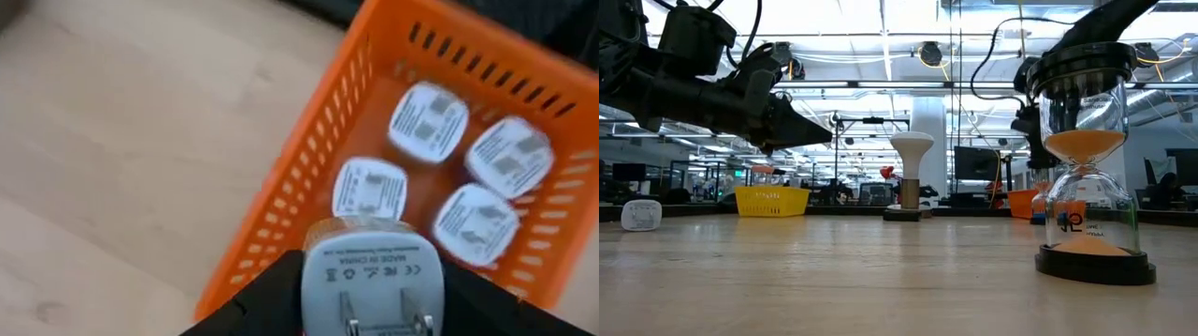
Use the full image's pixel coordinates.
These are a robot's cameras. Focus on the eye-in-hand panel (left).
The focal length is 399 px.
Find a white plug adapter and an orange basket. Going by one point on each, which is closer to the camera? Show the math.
White plug adapter: at (372, 270), depth: about 8.2 cm
Orange basket: at (310, 159), depth: about 17.0 cm
Compare the depths: 8.2 < 17.0
Answer: white plug adapter
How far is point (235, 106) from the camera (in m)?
0.209
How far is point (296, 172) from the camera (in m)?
0.162
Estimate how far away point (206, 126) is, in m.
0.208
